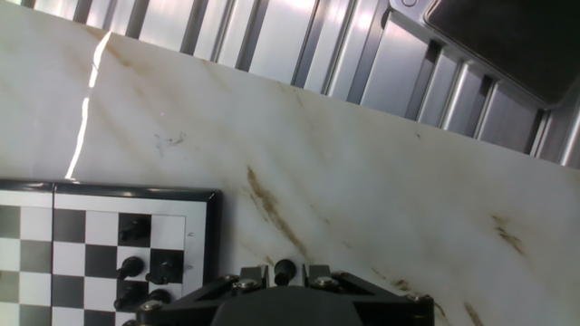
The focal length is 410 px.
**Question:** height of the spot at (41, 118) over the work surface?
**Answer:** 0 cm

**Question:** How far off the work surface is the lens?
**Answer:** 28 cm

